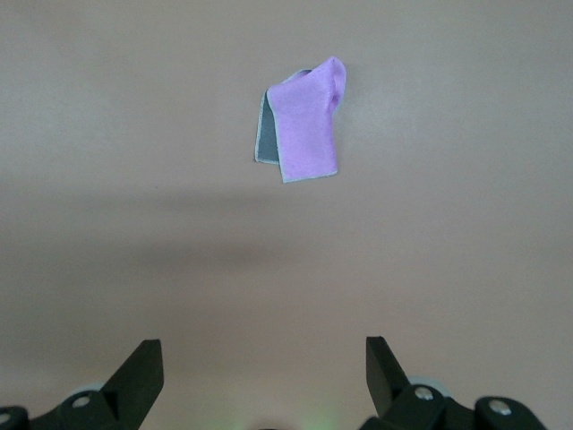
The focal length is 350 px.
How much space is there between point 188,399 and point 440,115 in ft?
2.316

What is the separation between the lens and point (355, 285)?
62.7 cm

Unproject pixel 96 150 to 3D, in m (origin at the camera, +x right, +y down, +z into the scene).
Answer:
(-0.332, -0.113, 0.593)

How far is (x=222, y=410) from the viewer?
68.7cm

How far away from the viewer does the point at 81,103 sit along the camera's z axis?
0.579m

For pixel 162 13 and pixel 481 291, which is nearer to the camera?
pixel 162 13

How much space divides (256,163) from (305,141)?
0.091 meters

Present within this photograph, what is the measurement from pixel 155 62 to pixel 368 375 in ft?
1.914

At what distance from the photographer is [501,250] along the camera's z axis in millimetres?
605

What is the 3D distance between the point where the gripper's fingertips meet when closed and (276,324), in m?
0.503

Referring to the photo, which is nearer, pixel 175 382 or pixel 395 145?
pixel 395 145

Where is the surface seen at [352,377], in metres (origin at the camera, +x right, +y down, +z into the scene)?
(0.122, 0.311, 0.664)

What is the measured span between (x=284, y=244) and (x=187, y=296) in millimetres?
206

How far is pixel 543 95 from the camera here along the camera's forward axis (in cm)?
55.4

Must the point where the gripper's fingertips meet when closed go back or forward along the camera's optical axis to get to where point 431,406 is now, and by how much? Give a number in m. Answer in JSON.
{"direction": "back", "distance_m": 0.066}

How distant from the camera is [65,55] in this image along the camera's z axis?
56.5 centimetres

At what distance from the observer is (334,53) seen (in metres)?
0.554

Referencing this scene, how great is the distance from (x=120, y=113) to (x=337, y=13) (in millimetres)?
391

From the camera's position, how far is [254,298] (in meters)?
0.638

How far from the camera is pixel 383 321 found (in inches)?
25.13

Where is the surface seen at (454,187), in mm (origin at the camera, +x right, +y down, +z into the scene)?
(282, -49, 587)

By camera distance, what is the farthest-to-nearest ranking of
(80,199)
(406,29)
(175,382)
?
(175,382)
(80,199)
(406,29)

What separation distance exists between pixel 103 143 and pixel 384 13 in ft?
1.671

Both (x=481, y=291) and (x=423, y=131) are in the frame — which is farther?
(x=481, y=291)

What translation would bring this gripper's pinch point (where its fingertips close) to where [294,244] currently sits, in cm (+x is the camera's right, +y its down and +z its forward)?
(2.0, -1.1, 45.2)

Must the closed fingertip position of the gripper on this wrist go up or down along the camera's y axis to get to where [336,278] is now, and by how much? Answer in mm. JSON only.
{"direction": "down", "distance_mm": 52}

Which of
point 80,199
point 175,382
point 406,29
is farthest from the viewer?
point 175,382
